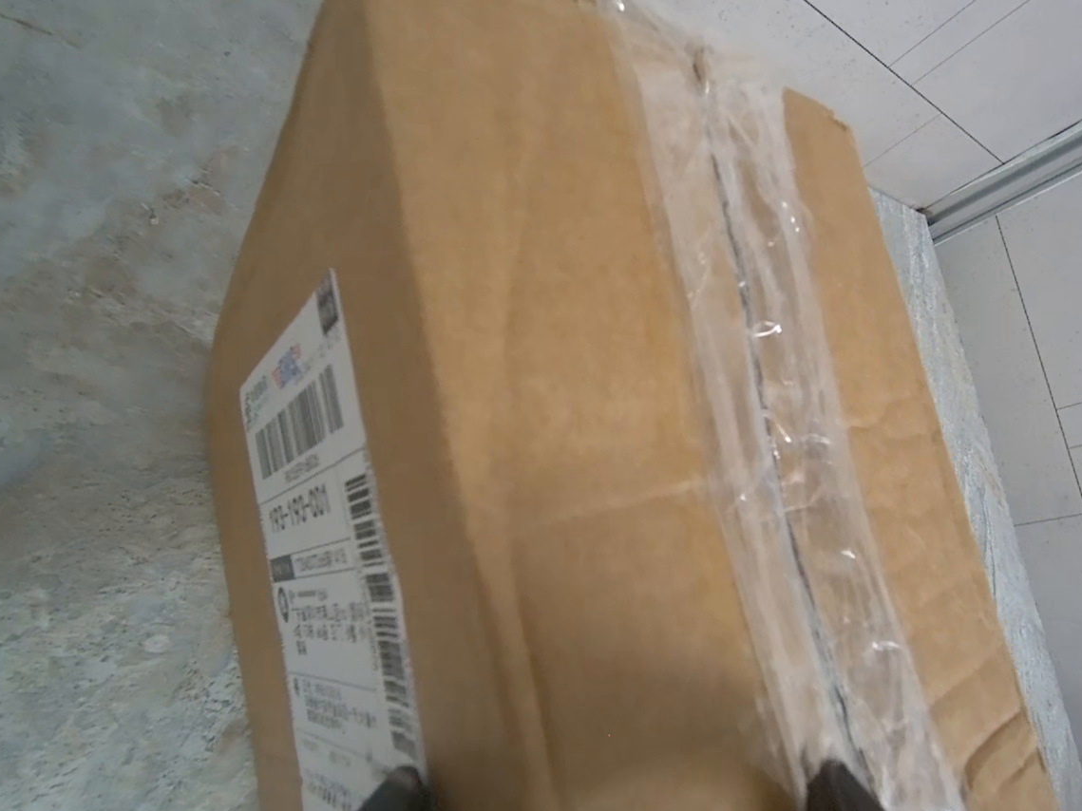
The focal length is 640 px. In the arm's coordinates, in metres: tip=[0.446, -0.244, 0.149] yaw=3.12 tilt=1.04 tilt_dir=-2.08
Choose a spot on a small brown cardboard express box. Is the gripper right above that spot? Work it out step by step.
Small brown cardboard express box: at (452, 330)
Going straight down, the gripper lands at: (610, 801)
Gap right in the picture ≈ -0.039 m
Gap up in the picture ≈ 0.053 m
Picture right, in the arm's axes = (cos(yaw), sin(yaw)) = (cos(3.12), sin(3.12)) = (-1.000, 0.022)
Picture up, in the arm's axes = (-sin(yaw), cos(yaw)) = (-0.022, -1.000)
Move = gap right × picture right + gap up × picture up = -0.039 × (-1.000, 0.022) + 0.053 × (-0.022, -1.000) = (0.038, -0.054) m
New position = tip + move = (0.446, -0.244) + (0.038, -0.054) = (0.484, -0.298) m
Distance to move = √(0.038² + (-0.054)²) = 0.066 m
Lined up (within 0.02 m)? 0.066 ≥ 0.02, so no
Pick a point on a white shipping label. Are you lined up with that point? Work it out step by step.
White shipping label: at (338, 611)
Going straight down, the gripper lands at: (610, 801)
Gap right in the picture ≈ -0.032 m
Gap up in the picture ≈ 0.027 m
Picture right, in the arm's axes = (cos(yaw), sin(yaw)) = (cos(3.12), sin(3.12)) = (-1.000, 0.022)
Picture up, in the arm's axes = (-sin(yaw), cos(yaw)) = (-0.022, -1.000)
Move = gap right × picture right + gap up × picture up = -0.032 × (-1.000, 0.022) + 0.027 × (-0.022, -1.000) = (0.031, -0.028) m
New position = tip + move = (0.446, -0.244) + (0.031, -0.028) = (0.477, -0.272) m
Distance to move = √(0.031² + (-0.028)²) = 0.042 m
Lined up (within 0.02 m)? 0.042 ≥ 0.02, so no
